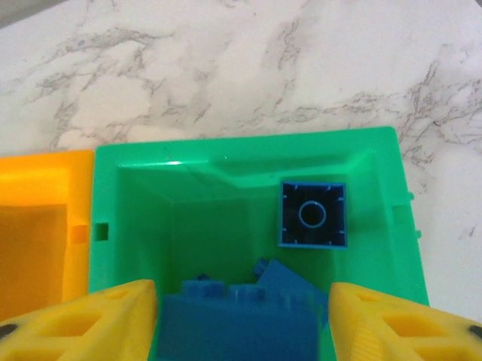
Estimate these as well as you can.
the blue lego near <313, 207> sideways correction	right 34 millimeters
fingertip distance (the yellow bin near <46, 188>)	109 millimeters
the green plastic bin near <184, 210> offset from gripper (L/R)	left 37 millimeters
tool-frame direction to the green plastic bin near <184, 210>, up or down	down
